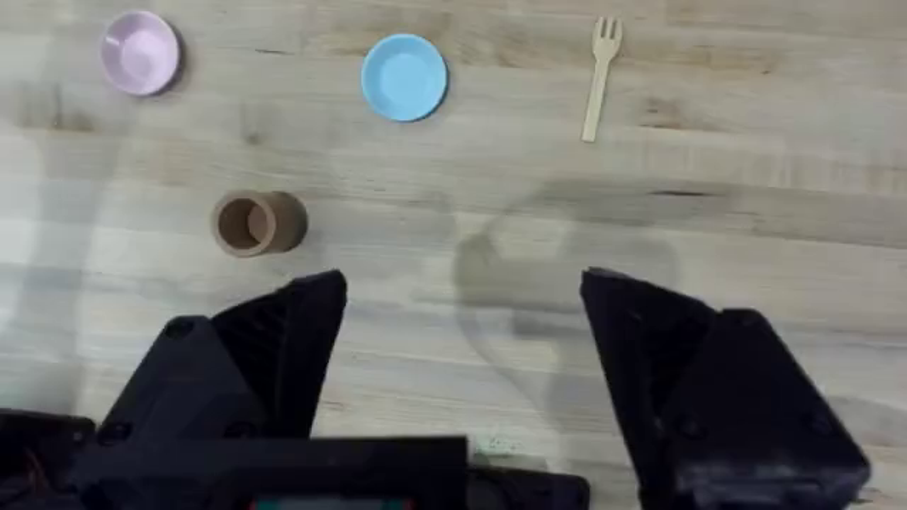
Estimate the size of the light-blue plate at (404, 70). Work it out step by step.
Physical size: about 7.8 cm
Edge pixels: (404, 34), (404, 121)
Apparent size = 121 - 34 = 87 px
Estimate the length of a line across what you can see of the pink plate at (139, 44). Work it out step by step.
Physical size: about 7.7 cm
Edge pixels: (101, 53), (179, 53)
Apparent size = 179 - 101 = 78 px
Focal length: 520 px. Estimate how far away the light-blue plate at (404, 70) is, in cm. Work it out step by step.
Depth = focal length * physical size / apparent size = 520 * 7.8 / 87 = 46.6 cm
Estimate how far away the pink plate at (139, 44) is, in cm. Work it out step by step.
Depth = focal length * physical size / apparent size = 520 * 7.7 / 78 = 51.3 cm
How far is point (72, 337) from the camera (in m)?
0.522
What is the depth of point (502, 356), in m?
0.496
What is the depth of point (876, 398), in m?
0.475
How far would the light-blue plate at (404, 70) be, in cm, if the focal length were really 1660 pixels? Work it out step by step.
Depth = focal length * physical size / apparent size = 1660 * 7.8 / 87 = 148.8 cm
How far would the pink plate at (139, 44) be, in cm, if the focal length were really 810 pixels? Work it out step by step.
Depth = focal length * physical size / apparent size = 810 * 7.7 / 78 = 80.0 cm
